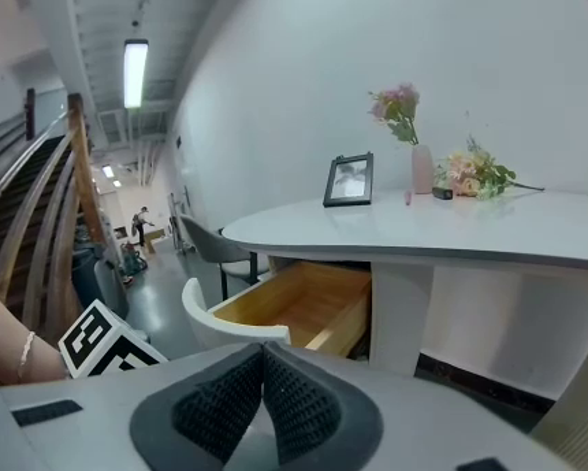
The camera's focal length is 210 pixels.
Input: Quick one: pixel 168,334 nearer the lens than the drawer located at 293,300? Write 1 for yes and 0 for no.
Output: 0
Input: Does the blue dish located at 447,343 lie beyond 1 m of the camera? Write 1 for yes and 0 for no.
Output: Not found.
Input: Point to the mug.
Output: Not in the image.
